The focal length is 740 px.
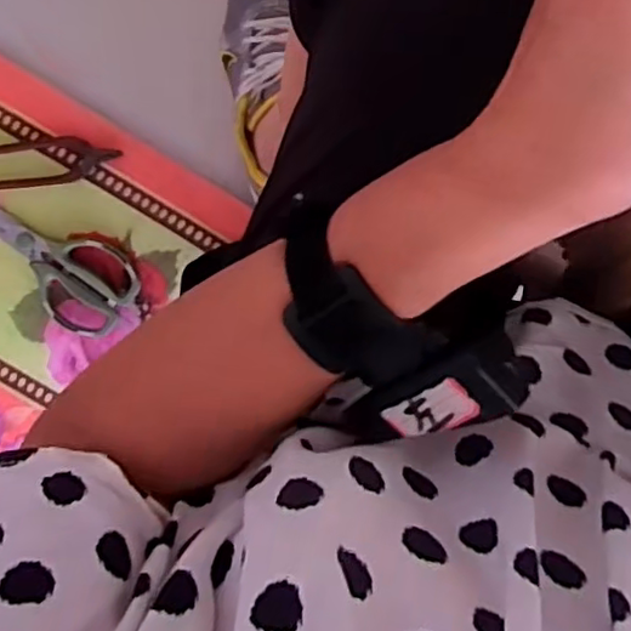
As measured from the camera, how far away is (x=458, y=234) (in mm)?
244

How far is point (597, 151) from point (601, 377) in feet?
0.701

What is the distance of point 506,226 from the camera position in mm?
240

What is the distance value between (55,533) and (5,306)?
53.9cm

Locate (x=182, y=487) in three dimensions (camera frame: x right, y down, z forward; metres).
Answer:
(-0.055, 0.066, 0.320)

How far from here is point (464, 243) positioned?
0.246 meters

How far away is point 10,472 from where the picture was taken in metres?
0.298

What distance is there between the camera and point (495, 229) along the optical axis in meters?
0.241

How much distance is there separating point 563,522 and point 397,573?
9.2cm

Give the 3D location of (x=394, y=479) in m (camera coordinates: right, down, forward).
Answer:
(0.031, 0.061, 0.314)

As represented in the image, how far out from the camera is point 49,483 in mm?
290

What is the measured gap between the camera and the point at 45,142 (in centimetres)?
71.8

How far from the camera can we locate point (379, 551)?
0.882 ft

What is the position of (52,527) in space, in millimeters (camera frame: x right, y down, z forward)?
(-94, 71, 278)

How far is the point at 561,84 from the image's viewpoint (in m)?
0.208
